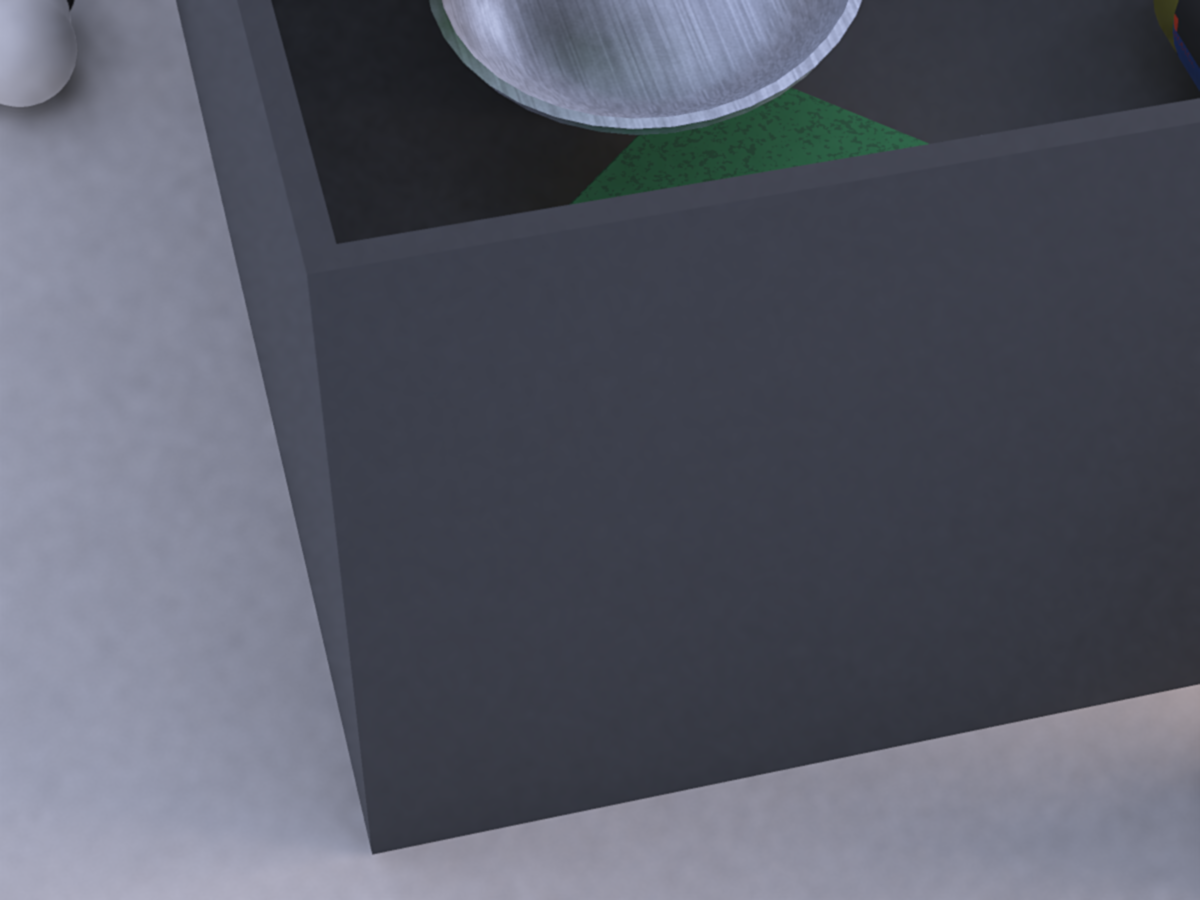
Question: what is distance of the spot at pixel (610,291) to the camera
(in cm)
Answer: ~47.8 centimetres

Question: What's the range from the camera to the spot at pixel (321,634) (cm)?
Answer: ~62.4 centimetres

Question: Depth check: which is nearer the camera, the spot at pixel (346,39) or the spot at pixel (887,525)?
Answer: the spot at pixel (887,525)

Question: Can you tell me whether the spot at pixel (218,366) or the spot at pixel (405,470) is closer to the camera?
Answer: the spot at pixel (405,470)

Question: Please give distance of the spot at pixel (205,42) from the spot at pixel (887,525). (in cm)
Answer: ~21.9 centimetres

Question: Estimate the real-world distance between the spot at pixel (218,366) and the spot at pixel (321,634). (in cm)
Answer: ~9.2 centimetres

